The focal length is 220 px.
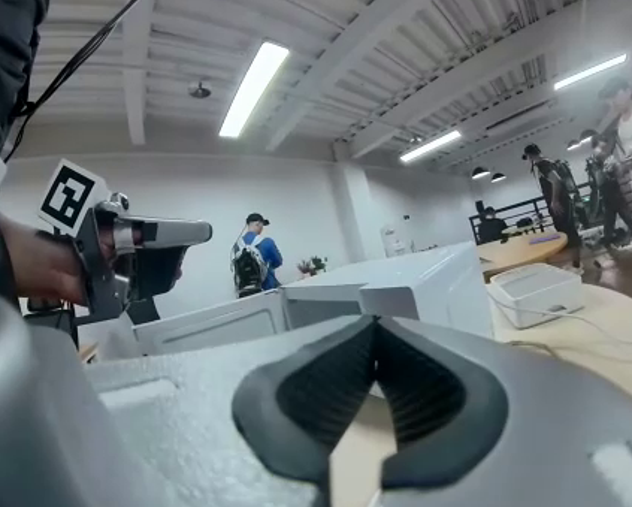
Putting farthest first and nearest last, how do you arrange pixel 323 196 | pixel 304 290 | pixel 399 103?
1. pixel 323 196
2. pixel 399 103
3. pixel 304 290

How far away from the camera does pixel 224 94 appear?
6.940ft

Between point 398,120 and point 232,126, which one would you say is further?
point 398,120

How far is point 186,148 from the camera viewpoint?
2.58 m

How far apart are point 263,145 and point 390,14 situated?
2438 millimetres

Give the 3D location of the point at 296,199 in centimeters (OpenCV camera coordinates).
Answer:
(-31.1, -80.2, 340.5)

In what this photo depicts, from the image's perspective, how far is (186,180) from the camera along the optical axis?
8.676 feet

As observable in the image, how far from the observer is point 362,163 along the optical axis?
400.7 centimetres

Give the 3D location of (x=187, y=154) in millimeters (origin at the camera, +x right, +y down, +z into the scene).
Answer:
(-1661, -1137, 2594)

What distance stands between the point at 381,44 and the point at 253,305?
248.1 centimetres

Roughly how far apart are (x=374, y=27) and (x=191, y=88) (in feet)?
4.80

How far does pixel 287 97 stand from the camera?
2301mm

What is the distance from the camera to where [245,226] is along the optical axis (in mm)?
3010

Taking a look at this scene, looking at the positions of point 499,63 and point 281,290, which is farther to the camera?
point 499,63

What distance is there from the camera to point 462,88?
73.03 inches

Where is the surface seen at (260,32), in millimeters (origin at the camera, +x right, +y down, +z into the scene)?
(-593, -1772, 1373)

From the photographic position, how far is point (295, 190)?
3407 millimetres

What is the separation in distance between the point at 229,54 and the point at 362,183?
283.3cm

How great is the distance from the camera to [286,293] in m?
0.61

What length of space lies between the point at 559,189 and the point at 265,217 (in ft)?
11.56

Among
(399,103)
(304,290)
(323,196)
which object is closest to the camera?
(304,290)

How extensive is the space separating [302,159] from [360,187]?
1124 mm

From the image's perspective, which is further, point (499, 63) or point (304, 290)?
point (499, 63)
